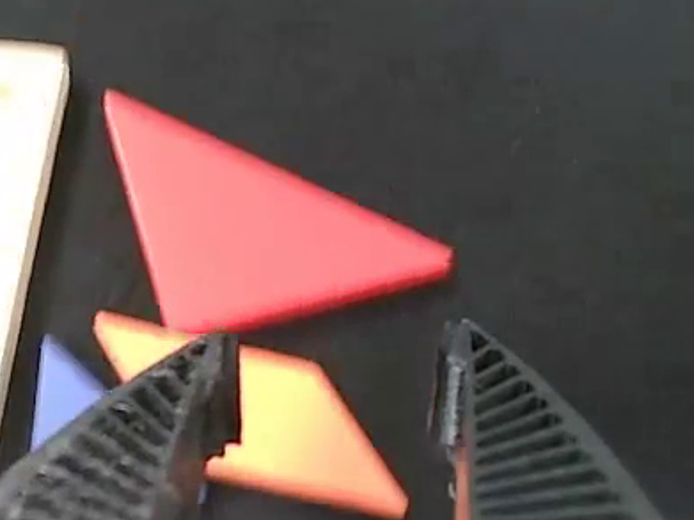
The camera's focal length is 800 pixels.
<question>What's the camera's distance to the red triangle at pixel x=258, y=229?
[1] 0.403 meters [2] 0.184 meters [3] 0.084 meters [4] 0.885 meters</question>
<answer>[2]</answer>
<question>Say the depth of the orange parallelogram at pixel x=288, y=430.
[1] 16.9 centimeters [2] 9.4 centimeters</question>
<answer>[1]</answer>
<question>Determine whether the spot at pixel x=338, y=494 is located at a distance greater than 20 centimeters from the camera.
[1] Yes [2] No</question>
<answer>[2]</answer>
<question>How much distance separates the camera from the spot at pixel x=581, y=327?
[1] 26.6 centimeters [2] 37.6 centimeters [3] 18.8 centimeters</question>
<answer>[3]</answer>
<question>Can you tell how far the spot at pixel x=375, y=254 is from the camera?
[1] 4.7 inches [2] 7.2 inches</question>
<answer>[2]</answer>
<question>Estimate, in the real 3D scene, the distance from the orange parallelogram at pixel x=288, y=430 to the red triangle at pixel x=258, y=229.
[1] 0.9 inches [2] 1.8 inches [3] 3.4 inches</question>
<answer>[2]</answer>
